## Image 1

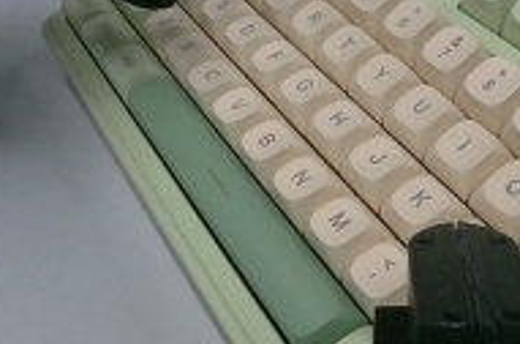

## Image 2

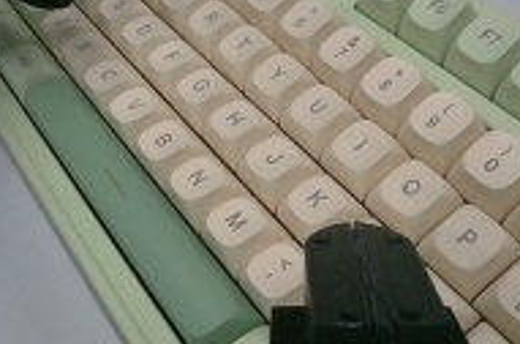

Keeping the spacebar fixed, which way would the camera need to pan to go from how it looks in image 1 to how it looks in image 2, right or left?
right
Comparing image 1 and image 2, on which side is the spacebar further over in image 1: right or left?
right
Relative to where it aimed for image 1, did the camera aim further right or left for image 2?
right
